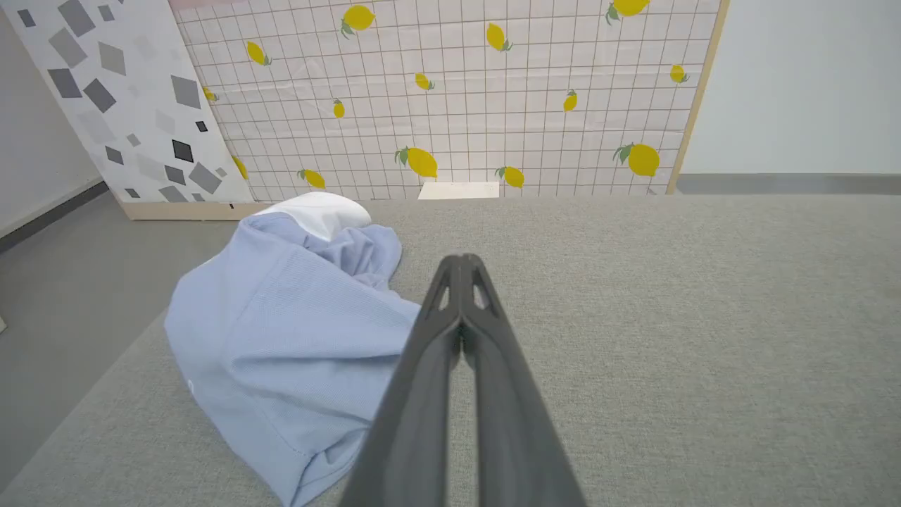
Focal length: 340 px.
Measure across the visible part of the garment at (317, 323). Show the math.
Actual size: about 19.9 cm
Opposite edges: (213, 422), (400, 247)
Size in pixels = sqrt((400 - 213)^2 + (422 - 247)^2) = 256 px
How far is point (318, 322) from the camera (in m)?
0.204
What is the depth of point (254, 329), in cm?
19.3
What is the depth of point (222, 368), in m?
0.189
